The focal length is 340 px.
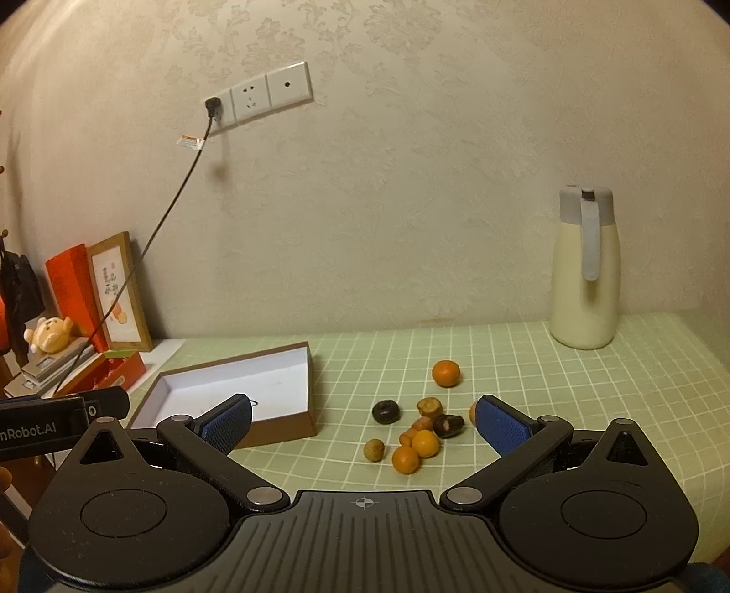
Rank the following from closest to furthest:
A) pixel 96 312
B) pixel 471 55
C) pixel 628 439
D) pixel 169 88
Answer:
pixel 628 439, pixel 471 55, pixel 169 88, pixel 96 312

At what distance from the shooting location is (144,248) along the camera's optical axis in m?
0.793

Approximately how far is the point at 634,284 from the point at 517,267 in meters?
0.282

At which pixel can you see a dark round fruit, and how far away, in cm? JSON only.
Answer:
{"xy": [386, 412], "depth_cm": 45.4}

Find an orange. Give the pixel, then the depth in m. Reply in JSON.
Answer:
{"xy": [446, 373], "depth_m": 0.493}

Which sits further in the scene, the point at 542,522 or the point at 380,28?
the point at 380,28

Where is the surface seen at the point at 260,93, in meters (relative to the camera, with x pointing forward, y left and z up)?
(0.564, 0.212, 0.448)

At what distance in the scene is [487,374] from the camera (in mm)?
514

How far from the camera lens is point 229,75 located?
0.559m

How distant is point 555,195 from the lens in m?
0.537

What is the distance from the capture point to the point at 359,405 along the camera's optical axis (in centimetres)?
50.9

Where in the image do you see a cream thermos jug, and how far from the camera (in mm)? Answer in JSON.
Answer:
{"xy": [585, 269], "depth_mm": 415}

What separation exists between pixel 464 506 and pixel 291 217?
685 millimetres

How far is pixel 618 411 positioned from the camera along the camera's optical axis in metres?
0.362

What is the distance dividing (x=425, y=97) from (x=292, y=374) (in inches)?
22.25

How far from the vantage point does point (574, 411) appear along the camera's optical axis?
390 millimetres

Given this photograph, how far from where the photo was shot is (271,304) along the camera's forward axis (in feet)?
2.535

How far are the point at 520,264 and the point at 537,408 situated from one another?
304 mm

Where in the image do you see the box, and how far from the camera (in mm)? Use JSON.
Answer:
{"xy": [278, 427], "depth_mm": 443}

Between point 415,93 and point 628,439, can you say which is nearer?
point 628,439

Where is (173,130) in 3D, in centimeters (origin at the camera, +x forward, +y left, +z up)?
(63.5, 45.8, 43.9)
